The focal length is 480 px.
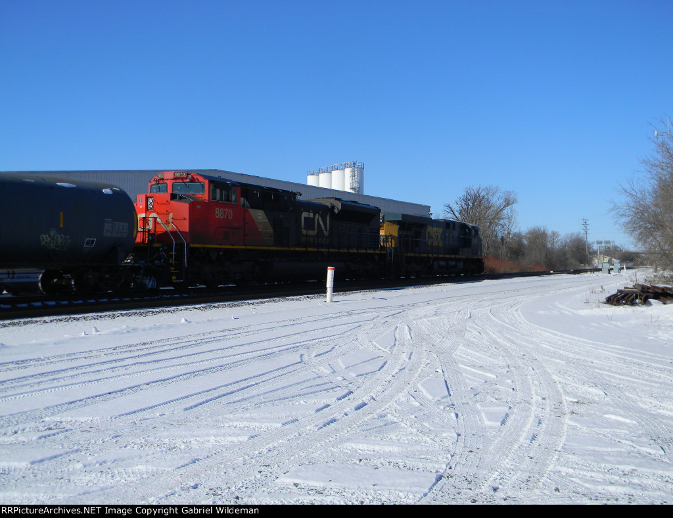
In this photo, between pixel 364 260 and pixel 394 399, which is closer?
pixel 394 399

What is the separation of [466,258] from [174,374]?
29.0 m

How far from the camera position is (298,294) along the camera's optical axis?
1592 cm

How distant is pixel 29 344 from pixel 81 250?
237 inches

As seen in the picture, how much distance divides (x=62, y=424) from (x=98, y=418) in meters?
0.26

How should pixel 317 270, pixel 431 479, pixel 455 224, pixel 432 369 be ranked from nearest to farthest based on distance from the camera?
pixel 431 479, pixel 432 369, pixel 317 270, pixel 455 224

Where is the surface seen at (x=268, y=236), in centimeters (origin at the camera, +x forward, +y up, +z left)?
(1747, 82, 246)

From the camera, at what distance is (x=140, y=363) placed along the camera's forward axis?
5.79 m

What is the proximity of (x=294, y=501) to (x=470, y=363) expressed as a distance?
4.19 m

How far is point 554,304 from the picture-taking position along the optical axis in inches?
587

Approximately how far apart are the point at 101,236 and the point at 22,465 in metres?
10.4

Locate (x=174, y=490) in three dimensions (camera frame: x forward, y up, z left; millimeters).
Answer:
(2777, -1328, 932)

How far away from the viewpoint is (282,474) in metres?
3.00

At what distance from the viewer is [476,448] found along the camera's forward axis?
11.5 feet

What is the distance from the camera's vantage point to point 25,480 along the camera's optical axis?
285cm

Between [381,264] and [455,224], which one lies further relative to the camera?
[455,224]

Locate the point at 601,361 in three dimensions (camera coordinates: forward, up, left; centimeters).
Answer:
(652, -138, -357)

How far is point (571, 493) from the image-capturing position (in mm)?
2846

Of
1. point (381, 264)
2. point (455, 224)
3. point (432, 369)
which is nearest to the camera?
point (432, 369)

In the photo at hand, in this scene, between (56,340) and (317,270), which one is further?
(317,270)

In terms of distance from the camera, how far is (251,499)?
270cm

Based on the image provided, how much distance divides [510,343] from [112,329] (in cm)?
659

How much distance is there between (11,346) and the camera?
654cm
